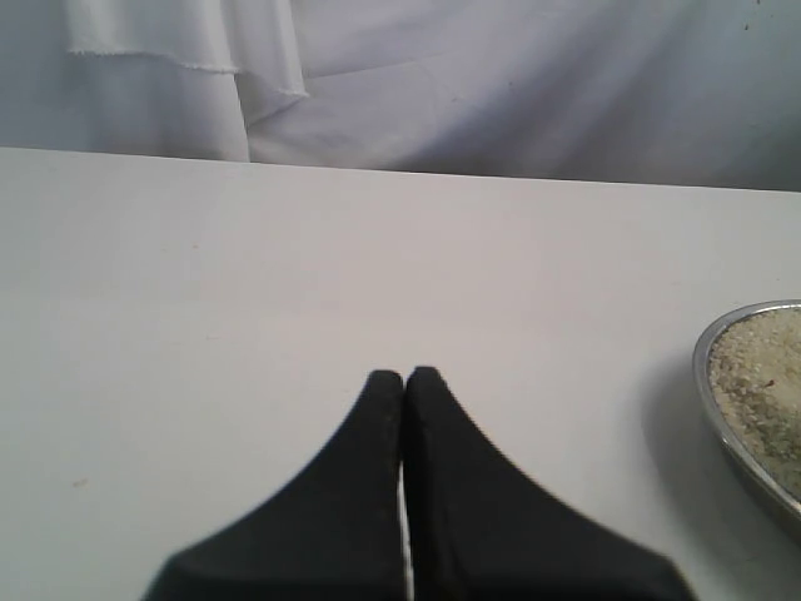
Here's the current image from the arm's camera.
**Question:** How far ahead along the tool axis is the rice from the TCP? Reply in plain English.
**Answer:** The gripper's remaining advance to be level with the rice is 222 mm.

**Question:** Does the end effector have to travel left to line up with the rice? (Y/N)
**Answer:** N

